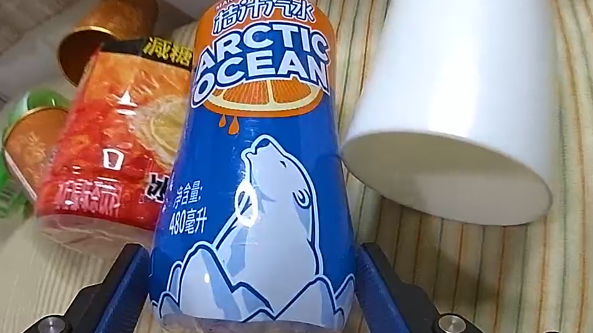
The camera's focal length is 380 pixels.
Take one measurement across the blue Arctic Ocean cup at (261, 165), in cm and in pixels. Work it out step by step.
True span ~ 5.1 cm
Endpoints: (175, 162), (342, 168)
Span in the image = sqrt((342 - 175)**2 + (168 - 162)**2) = 167 px
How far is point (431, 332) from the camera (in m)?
0.071
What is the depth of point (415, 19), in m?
0.104
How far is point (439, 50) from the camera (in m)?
0.094
